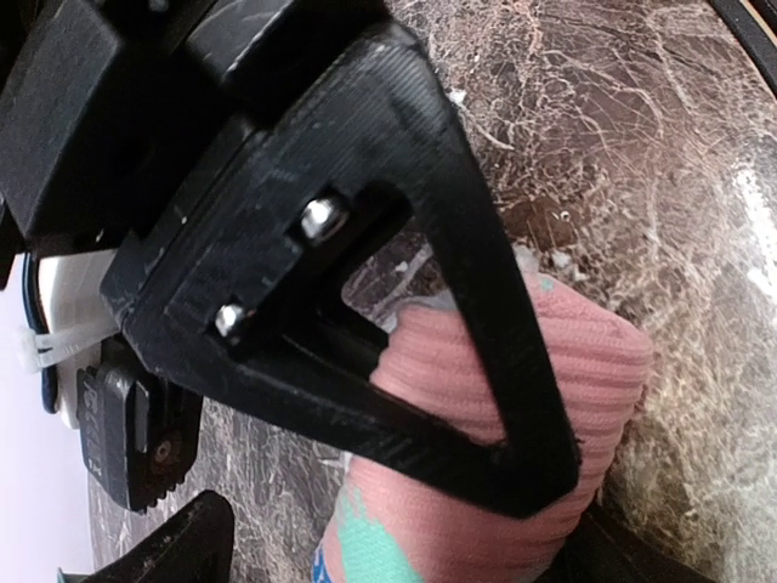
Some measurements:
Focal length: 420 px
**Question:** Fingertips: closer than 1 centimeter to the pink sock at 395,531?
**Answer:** No

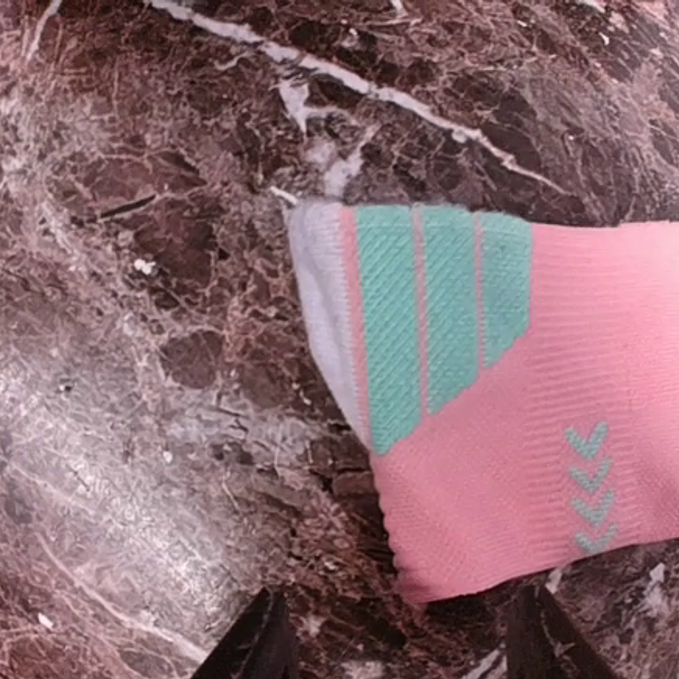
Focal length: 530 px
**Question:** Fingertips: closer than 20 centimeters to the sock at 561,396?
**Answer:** Yes

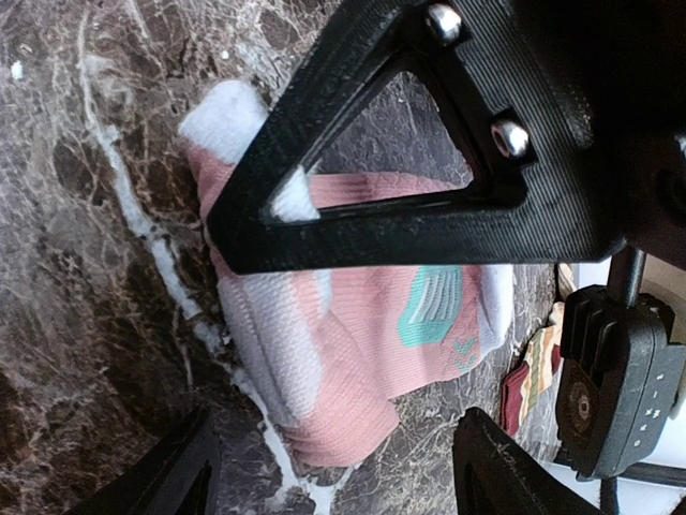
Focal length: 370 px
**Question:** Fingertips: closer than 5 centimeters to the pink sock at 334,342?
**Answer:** Yes

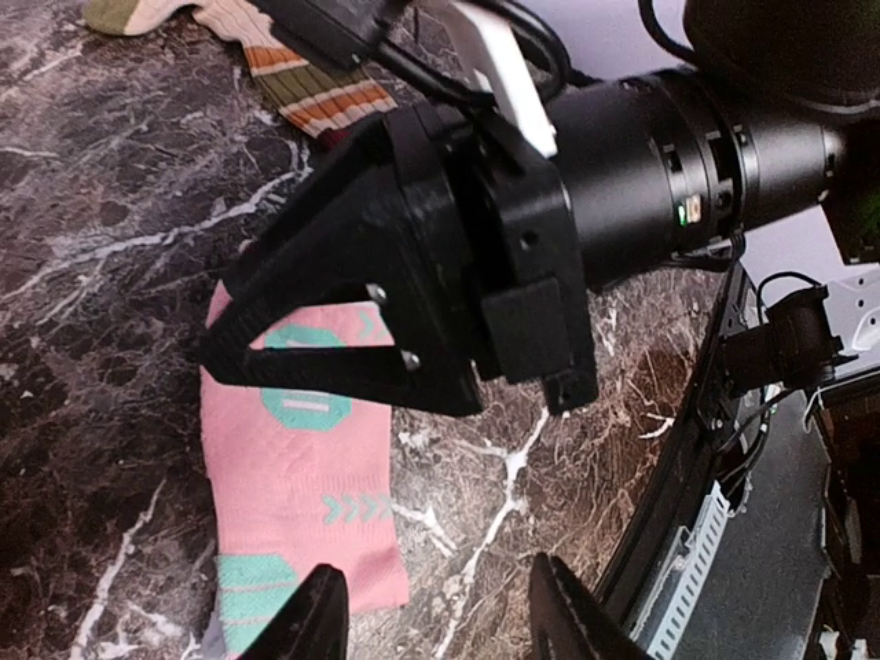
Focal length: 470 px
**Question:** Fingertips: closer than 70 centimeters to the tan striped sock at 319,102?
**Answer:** Yes

